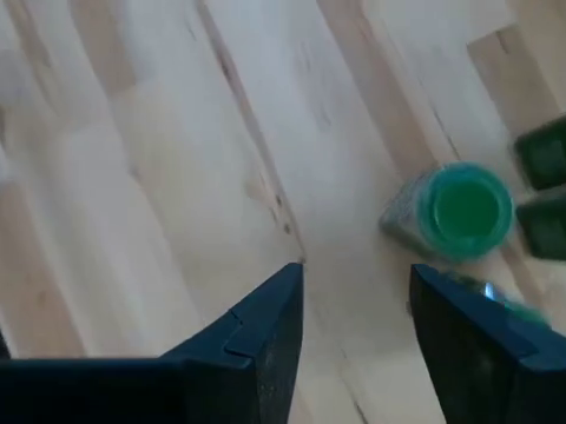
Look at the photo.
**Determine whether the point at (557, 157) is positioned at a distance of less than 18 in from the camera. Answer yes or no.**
Yes

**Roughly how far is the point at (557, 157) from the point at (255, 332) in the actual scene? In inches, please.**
approx 9.1 in

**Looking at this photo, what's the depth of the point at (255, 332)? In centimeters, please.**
Roughly 6.7 cm from the viewpoint.

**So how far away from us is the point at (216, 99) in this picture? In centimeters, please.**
The camera is 29.5 cm from the point at (216, 99).

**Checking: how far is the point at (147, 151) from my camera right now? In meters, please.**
That's 0.299 m.

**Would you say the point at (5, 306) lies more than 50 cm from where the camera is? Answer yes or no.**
No

